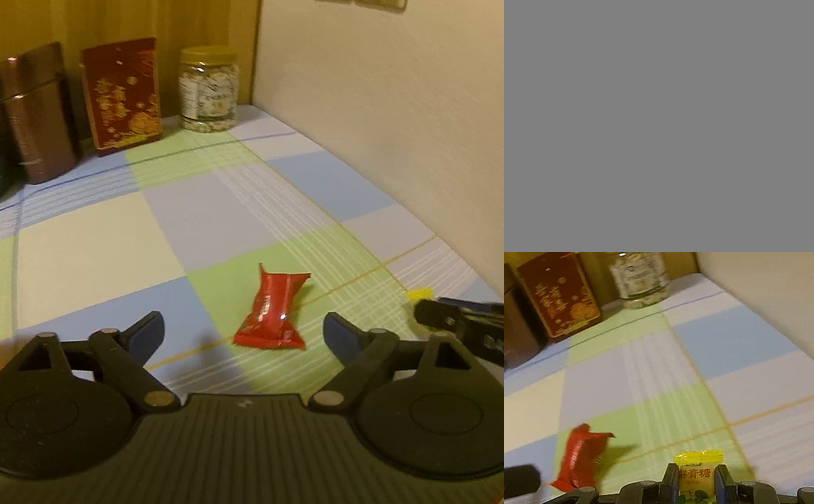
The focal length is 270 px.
Given pixel <551, 276> and the yellow candy near <697, 484>, the farther one from the lens is pixel <551, 276>.
The yellow candy near <697, 484> and pixel <776, 313> sit about 26.9 cm from each other.
Between pixel <776, 313> and pixel <696, 446>, the more distant from the lens is pixel <776, 313>.
Of the two, pixel <684, 297> and pixel <812, 344>, the farther is pixel <684, 297>.
The depth of pixel <654, 257> is 46.9 cm.
